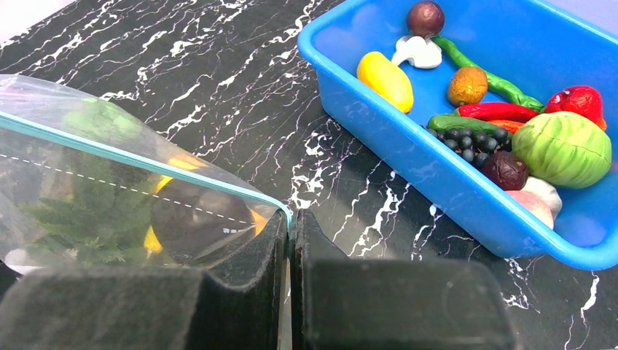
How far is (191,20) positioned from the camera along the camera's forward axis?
58.2 cm

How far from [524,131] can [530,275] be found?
0.176m

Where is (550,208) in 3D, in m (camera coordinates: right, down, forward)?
(0.284, 0.035, 0.368)

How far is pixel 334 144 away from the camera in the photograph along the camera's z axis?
0.458m

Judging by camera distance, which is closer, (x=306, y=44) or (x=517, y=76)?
(x=306, y=44)

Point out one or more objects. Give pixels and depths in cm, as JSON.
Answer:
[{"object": "green cabbage", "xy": [561, 149], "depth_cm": 34.7}]

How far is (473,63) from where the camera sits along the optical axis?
502 millimetres

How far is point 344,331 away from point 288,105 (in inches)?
18.83

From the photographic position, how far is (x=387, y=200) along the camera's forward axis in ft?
1.373

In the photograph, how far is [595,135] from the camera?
343mm

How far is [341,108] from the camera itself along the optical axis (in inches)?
16.80

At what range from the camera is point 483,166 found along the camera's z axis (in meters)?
0.390

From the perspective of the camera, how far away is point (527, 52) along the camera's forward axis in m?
0.450

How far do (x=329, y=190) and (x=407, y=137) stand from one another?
0.138 metres

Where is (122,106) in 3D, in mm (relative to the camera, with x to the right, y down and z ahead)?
(-292, -112, 489)

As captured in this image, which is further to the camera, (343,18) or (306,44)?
(343,18)

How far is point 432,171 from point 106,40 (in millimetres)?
589
